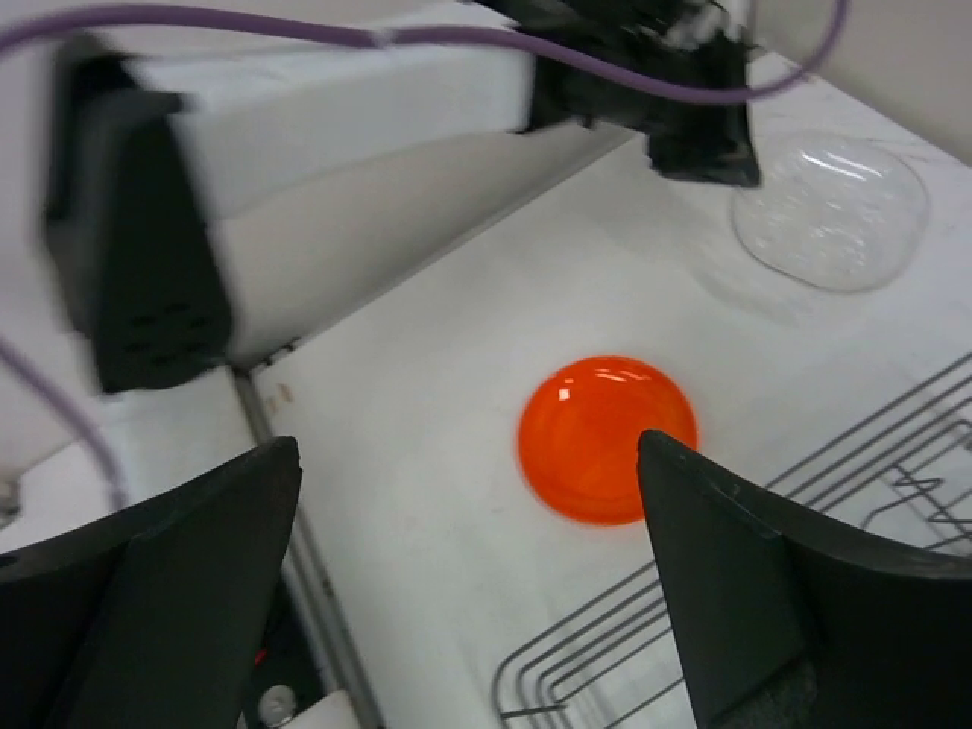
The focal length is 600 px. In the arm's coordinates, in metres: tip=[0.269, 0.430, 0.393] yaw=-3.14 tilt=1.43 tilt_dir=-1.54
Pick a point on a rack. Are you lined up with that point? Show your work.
Rack: pixel (602, 669)
Spot straight below the gripper: (599, 639)
Offset right in the picture ≈ 0.000 m
Offset up in the picture ≈ -0.021 m
Picture right, in the arm's axes = (cos(yaw), sin(yaw)) = (cos(-3.14), sin(-3.14)) = (-1.000, -0.002)
Picture up, in the arm's axes = (-sin(yaw), cos(yaw)) = (0.002, -1.000)
Move = offset right × picture right + offset up × picture up = 0.000 × (-1.000, -0.002) + (-0.021) × (0.002, -1.000) = (0.000, 0.021) m
New position = tip + move = (0.269, 0.430) + (0.000, 0.021) = (0.269, 0.451) m
Length of the move = √(0.000² + 0.021²) = 0.021 m
Lined up (within 0.02 m)? 0.021 ≥ 0.02, so no
